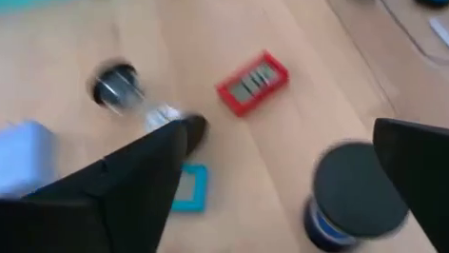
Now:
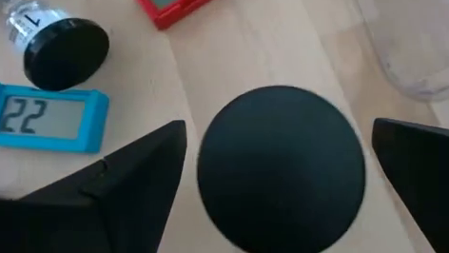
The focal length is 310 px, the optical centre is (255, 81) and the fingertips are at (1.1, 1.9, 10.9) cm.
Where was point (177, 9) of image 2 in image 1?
[253, 101]
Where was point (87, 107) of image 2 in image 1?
[198, 178]
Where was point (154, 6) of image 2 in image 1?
[237, 100]
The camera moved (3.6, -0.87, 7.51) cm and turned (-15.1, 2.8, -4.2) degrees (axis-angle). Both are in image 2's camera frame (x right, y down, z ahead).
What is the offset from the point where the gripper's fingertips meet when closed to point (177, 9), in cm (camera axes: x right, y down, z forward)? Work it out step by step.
Same point in image 1: (253, 101)
Lens distortion: small
Without the rotation = (253, 101) rotated by (15.1, -2.8, 4.2) degrees = (239, 18)
Disparity in x = 239 − 177 = 62 px
Pixels from centre = 239 − 255 = -16 px
Depth = (focal length × move right − pixels from centre × move ahead) / disparity = (310 × 3.6 − (-16) × 7.51) / 62 = (1116 − (-120.16)) / 62 = 1236.16 / 62 = 19.9 cm
Right of the camera = (x − centre x) × depth / focal length = (177 − 255) × 19.9 / 310 = -5.0 cm
Down from the camera = (y − centre y) × depth / focal length = (9 − 81) × 19.9 / 310 = -4.6 cm
From the fingertips = (right, down, depth) − fingertips = (-5.0, -4.6, 19.9) − (1.1, 1.9, 10.9) = (-6.1, -6.5, 9.0) cm
Between the fingers? no
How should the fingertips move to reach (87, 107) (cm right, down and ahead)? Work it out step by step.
Same point in image 1: (198, 178)
Lens distortion: small
Without the rotation = (198, 178) rotated by (15.1, -2.8, 4.2) degrees = (181, 89)
Disparity in x = 181 − 87 = 94 px
Pixels from centre = 181 − 255 = -74 px
Depth = (focal length × move right − pixels from centre × move ahead) / disparity = (310 × 3.6 − (-74) × 7.51) / 94 = (1116 − (-555.74)) / 94 = 1671.74 / 94 = 17.8 cm
Right of the camera = (x − centre x) × depth / focal length = (87 − 255) × 17.8 / 310 = -9.6 cm
Down from the camera = (y − centre y) × depth / focal length = (107 − 81) × 17.8 / 310 = 1.5 cm
From the fingertips = (right, down, depth) − fingertips = (-9.6, 1.5, 17.8) − (1.1, 1.9, 10.9) = (-10.7, -0.4, 6.9) cm
Between the fingers? no
